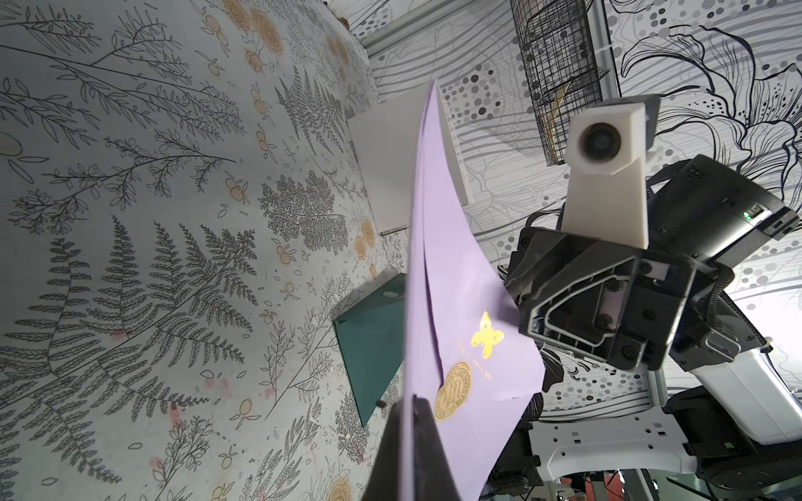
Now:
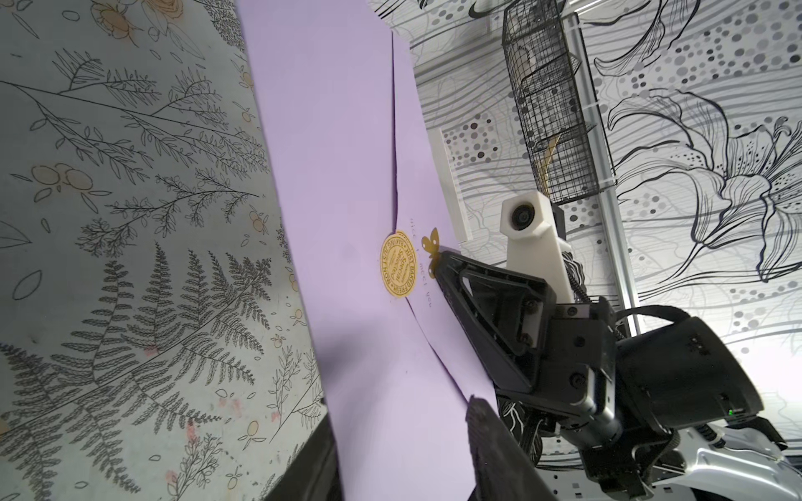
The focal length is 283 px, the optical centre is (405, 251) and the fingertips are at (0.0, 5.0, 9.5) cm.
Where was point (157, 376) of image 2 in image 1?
[129, 362]
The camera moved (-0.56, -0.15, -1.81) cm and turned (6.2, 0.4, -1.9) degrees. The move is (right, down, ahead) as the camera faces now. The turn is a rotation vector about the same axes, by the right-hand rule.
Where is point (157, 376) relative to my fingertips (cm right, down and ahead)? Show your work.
In image 1: (129, 362)
Lens distortion: small
Corrected for the turn = (129, 362) rotated by (-6.2, -0.4, 1.9) degrees = (107, 390)
Disparity in x = 107 − 157 = -50 px
Pixels from centre = 107 − 405 = -298 px
Depth = (focal length × move right − pixels from centre × move ahead) ÷ disparity = (283 × (-0.56) − (-298) × (-1.81)) ÷ (-50) = (-158.48 − 539.38) ÷ (-50) = -697.86 ÷ (-50) = 14.0 cm
Right of the camera ≈ -12.4 cm
Down from the camera ≈ 5.8 cm
Offset = (right, down, depth) − fingertips = (-12.4, 5.8, 14.0) − (0.0, 5.0, 9.5) = (-12.4, 0.8, 4.5) cm
If I closed now, would that point be between the fingertips? no
